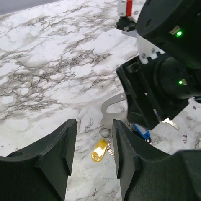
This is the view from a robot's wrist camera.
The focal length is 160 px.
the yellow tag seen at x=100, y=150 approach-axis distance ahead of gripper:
6.1 cm.
